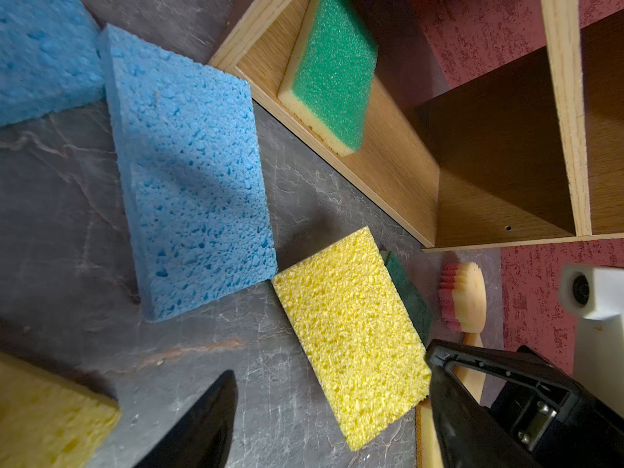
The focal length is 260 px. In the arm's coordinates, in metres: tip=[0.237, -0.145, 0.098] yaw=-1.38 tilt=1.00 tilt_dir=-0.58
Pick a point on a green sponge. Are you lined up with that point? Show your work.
Green sponge: pixel (325, 90)
Going straight down, the gripper lands at: (215, 346)
Gap right in the image ≈ 0.049 m
Gap up in the image ≈ 0.163 m
Image right, in the arm's axes = (cos(yaw), sin(yaw)) = (cos(-1.38), sin(-1.38)) = (0.190, -0.982)
Image up, in the arm's axes = (-sin(yaw), cos(yaw)) = (0.982, 0.190)
Move = gap right × image right + gap up × image up = 0.049 × (0.190, -0.982) + 0.163 × (0.982, 0.190) = (0.169, -0.017) m
New position = tip + move = (0.237, -0.145) + (0.169, -0.017) = (0.406, -0.162) m
Distance to move = √(0.169² + (-0.017)²) = 0.170 m
Lined up (within 0.02 m)? 0.170 ≥ 0.02, so no
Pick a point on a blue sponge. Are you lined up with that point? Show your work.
Blue sponge: pixel (181, 108)
Going straight down, the gripper lands at: (215, 346)
Gap right in the image ≈ -0.037 m
Gap up in the image ≈ 0.115 m
Image right, in the arm's axes = (cos(yaw), sin(yaw)) = (cos(-1.38), sin(-1.38)) = (0.190, -0.982)
Image up, in the arm's axes = (-sin(yaw), cos(yaw)) = (0.982, 0.190)
Move = gap right × image right + gap up × image up = -0.037 × (0.190, -0.982) + 0.115 × (0.982, 0.190) = (0.106, 0.058) m
New position = tip + move = (0.237, -0.145) + (0.106, 0.058) = (0.343, -0.087) m
Distance to move = √(0.106² + 0.058²) = 0.121 m
Lined up (within 0.02 m)? 0.121 ≥ 0.02, so no
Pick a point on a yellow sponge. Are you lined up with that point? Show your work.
Yellow sponge: pixel (337, 295)
Going straight down, the gripper lands at: (215, 346)
Gap right in the image ≈ 0.065 m
Gap up in the image ≈ 0.026 m
Image right, in the arm's axes = (cos(yaw), sin(yaw)) = (cos(-1.38), sin(-1.38)) = (0.190, -0.982)
Image up, in the arm's axes = (-sin(yaw), cos(yaw)) = (0.982, 0.190)
Move = gap right × image right + gap up × image up = 0.065 × (0.190, -0.982) + 0.026 × (0.982, 0.190) = (0.038, -0.059) m
New position = tip + move = (0.237, -0.145) + (0.038, -0.059) = (0.275, -0.204) m
Distance to move = √(0.038² + (-0.059)²) = 0.070 m
Lined up (within 0.02 m)? 0.070 ≥ 0.02, so no
